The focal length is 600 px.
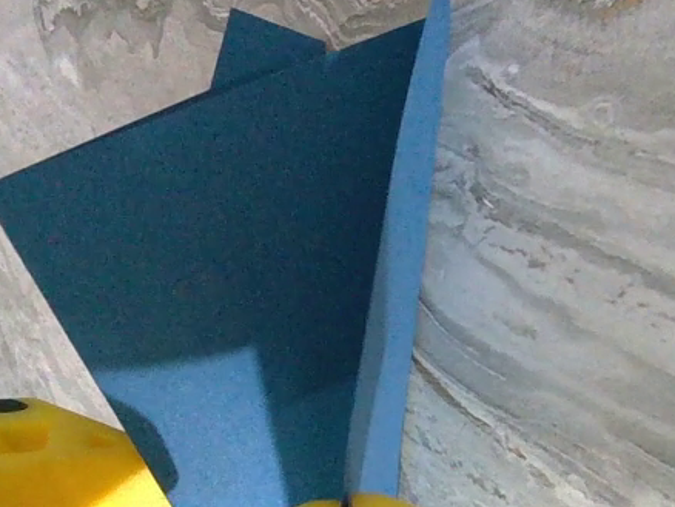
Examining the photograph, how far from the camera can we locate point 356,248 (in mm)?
118

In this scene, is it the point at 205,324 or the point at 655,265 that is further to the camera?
the point at 205,324

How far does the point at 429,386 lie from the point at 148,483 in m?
0.059

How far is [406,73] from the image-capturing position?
0.115 meters

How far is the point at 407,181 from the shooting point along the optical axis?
10.9 centimetres

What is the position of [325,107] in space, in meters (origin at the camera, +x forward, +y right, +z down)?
(0.113, -0.002, -0.027)

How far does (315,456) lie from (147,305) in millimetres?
46

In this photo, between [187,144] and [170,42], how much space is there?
8.6cm

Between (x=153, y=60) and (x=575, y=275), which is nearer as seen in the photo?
(x=575, y=275)

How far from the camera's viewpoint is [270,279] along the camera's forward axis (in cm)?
11.3

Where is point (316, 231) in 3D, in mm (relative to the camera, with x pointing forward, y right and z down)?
(115, -4, -4)

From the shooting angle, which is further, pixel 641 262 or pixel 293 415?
pixel 293 415

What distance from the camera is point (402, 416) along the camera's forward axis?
12.8cm

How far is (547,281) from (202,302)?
0.198ft

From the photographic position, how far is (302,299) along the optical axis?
0.378 ft

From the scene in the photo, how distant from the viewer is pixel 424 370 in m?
0.124

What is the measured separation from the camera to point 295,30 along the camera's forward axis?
13.7cm

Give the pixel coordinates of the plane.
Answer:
(247, 236)
